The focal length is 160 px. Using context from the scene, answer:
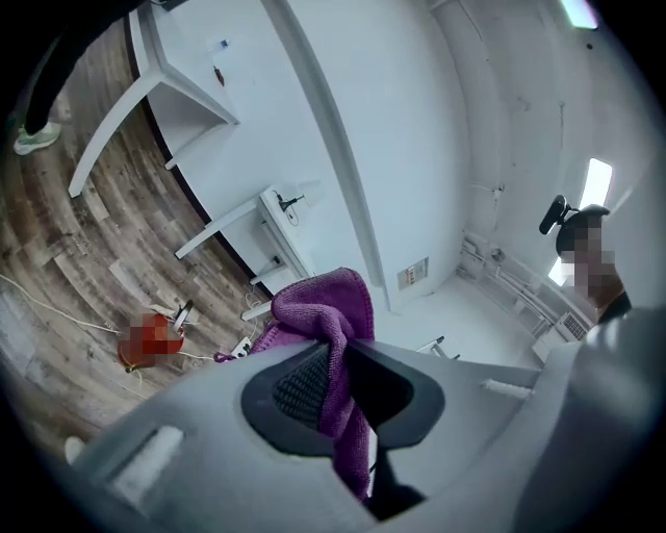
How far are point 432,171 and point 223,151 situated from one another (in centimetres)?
193.4

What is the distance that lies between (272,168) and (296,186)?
0.251 meters

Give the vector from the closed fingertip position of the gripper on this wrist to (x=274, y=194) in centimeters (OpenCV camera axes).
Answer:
(-44.3, -55.4, 92.8)

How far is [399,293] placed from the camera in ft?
7.362

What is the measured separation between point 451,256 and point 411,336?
1.402 meters

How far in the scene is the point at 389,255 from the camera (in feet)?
5.816

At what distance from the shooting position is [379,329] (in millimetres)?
2331

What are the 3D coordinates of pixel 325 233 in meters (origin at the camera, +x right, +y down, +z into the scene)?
(-0.096, -0.300, 1.552)

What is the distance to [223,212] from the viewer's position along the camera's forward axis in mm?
1178

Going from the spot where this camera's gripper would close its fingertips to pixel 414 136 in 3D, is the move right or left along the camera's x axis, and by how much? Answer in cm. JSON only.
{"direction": "right", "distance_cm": 72.1}

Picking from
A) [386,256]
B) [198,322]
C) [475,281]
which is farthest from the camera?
[475,281]

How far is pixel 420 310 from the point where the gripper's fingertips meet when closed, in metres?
2.698

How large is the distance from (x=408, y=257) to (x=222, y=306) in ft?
6.640

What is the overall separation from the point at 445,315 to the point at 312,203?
244.1 centimetres

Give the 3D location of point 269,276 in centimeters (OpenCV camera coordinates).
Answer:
(-69.7, 13.5, 159.4)

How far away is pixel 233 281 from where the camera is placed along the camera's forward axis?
4.248 ft

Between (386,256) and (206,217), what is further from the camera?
(386,256)

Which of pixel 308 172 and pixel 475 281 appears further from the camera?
pixel 475 281

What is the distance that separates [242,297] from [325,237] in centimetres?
98.0

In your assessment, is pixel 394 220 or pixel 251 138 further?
pixel 394 220

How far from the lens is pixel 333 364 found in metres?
0.093

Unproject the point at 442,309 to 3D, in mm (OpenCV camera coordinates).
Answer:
(1709, 730, 2163)

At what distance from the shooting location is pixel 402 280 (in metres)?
2.112

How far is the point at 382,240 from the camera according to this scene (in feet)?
5.352

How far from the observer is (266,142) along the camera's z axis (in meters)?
0.995

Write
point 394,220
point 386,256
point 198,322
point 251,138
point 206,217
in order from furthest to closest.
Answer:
point 386,256 > point 394,220 > point 206,217 > point 251,138 > point 198,322

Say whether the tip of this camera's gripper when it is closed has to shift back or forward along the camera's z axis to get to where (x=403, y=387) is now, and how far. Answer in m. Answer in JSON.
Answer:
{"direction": "back", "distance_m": 0.054}
